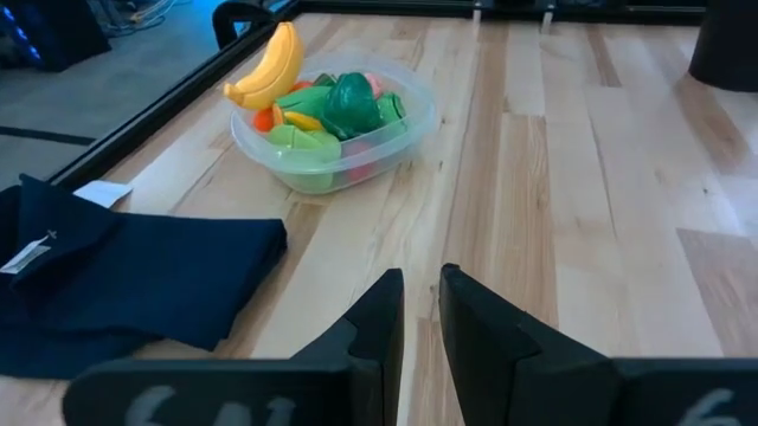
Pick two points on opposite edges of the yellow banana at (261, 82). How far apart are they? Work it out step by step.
Physical size ≈ 8.4 cm
Endpoints: (240, 106), (300, 40)
Size in pixels = √((300 − 240)² + (106 − 40)²) = 89 px
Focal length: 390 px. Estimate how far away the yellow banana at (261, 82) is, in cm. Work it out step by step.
Depth = focal length × physical size ÷ size in pixels = 390 × 8.4 ÷ 89 = 36.8 cm
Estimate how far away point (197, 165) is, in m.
0.366
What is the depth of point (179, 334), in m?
0.210
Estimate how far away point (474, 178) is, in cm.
33.4
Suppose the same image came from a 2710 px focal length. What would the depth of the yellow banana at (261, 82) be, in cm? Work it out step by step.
Depth = focal length × physical size ÷ size in pixels = 2710 × 8.4 ÷ 89 = 255.8 cm
